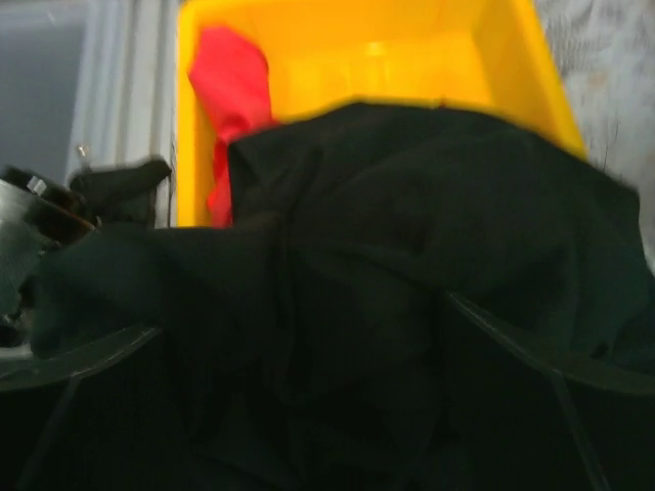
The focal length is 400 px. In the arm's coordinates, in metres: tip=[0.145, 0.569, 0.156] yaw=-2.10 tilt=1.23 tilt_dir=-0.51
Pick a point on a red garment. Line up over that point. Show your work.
Red garment: pixel (228, 74)
Going straight down, the gripper lands at: (324, 301)
Offset right in the image ≈ -0.069 m
Offset up in the image ≈ 0.170 m
Image right, in the arm's axes = (cos(yaw), sin(yaw)) = (cos(-2.10), sin(-2.10)) = (-0.505, -0.863)
Image up, in the arm's axes = (-sin(yaw), cos(yaw)) = (0.863, -0.505)
Move = offset right × image right + offset up × image up = -0.069 × (-0.505, -0.863) + 0.170 × (0.863, -0.505) = (0.182, -0.026) m
Target = tip + move = (0.145, 0.569) + (0.182, -0.026) = (0.327, 0.543) m
Distance to move = √(0.182² + (-0.026)²) = 0.184 m
Lined up before moving (within 0.02 m)? 0.184 ≥ 0.02, so no
